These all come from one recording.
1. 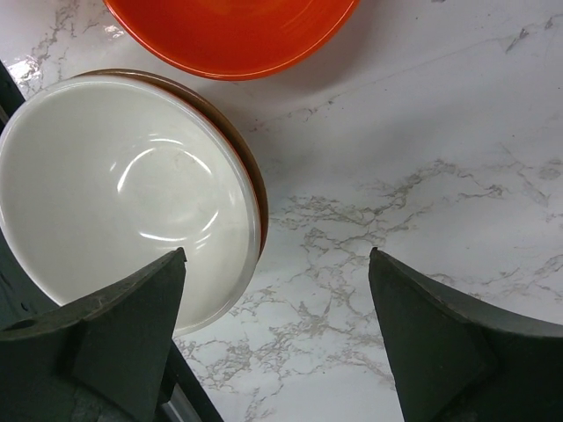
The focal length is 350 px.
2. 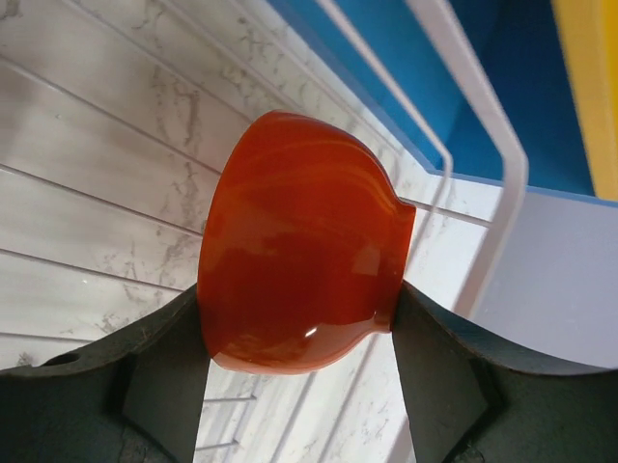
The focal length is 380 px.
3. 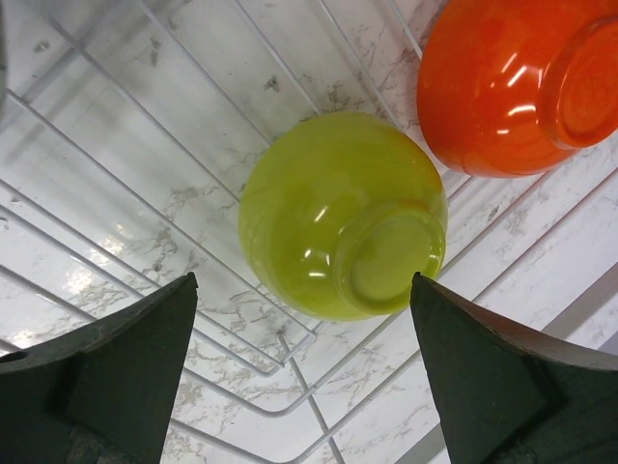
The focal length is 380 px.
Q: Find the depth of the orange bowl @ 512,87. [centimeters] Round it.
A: ~17 centimetres
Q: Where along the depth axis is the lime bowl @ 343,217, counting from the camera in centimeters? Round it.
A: ~15 centimetres
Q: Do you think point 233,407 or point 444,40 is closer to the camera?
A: point 444,40
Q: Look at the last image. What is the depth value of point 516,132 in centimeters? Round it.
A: ~17 centimetres
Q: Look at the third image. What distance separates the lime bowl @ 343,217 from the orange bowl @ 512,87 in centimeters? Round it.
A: ~10 centimetres
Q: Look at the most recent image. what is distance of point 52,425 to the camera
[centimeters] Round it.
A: ~7 centimetres
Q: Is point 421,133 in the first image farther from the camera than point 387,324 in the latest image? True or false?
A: false
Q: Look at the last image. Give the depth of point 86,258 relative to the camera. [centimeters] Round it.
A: ~20 centimetres
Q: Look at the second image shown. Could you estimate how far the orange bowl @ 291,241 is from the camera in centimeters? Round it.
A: ~11 centimetres
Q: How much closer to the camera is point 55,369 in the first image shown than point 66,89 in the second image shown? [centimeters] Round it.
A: 8 centimetres
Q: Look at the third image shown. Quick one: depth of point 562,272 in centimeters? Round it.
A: ~34 centimetres
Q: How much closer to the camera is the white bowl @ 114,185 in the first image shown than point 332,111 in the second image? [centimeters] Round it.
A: 5 centimetres
